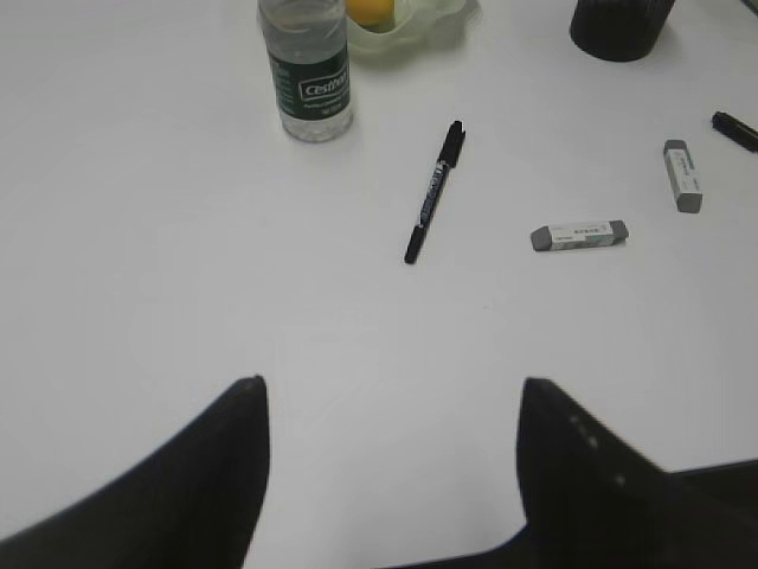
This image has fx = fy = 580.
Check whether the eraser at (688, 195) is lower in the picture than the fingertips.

no

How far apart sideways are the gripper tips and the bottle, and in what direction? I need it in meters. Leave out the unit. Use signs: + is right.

-0.055

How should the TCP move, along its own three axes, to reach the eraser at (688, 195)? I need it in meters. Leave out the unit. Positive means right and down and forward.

(+0.222, +0.035, +0.320)

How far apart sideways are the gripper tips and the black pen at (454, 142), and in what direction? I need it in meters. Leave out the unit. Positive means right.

+0.054

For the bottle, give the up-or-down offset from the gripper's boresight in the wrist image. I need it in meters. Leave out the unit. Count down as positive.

-0.078

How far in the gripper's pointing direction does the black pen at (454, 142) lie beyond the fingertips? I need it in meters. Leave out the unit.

0.362

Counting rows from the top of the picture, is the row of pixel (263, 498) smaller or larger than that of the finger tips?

larger

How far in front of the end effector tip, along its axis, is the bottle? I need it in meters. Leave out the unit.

0.316

